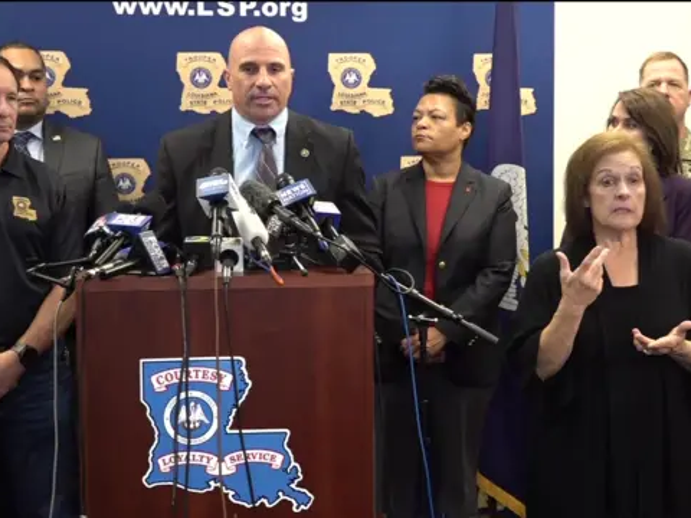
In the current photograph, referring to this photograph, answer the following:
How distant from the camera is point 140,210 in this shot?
1.87 meters

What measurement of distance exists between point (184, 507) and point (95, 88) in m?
2.27

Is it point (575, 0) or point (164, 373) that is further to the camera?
point (575, 0)

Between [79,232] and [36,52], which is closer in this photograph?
[79,232]

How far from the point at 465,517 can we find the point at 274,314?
61.9 inches

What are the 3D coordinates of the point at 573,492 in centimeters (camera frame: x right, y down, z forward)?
(55, 56, 196)

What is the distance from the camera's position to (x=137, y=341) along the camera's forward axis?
5.02ft

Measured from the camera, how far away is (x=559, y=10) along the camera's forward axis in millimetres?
3456

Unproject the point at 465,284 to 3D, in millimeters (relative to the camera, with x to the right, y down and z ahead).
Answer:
(409, 86, 2801)

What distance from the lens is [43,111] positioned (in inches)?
119

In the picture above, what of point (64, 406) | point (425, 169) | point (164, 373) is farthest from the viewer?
point (425, 169)

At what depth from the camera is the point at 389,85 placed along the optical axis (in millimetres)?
3421

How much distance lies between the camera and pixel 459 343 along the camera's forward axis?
271 cm

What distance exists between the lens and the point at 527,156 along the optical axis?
11.4ft

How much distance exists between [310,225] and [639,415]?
94 cm

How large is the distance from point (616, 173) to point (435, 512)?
1392 mm

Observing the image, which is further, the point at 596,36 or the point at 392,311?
the point at 596,36

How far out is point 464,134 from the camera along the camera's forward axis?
9.81ft

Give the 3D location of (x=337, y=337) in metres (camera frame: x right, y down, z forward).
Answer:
(-0.01, 0.15, 1.55)

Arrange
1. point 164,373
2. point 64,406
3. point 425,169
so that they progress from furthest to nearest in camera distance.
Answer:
1. point 425,169
2. point 64,406
3. point 164,373

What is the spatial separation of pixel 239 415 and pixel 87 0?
240 cm

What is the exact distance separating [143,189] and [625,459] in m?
2.22

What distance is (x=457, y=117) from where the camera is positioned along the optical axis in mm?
2961
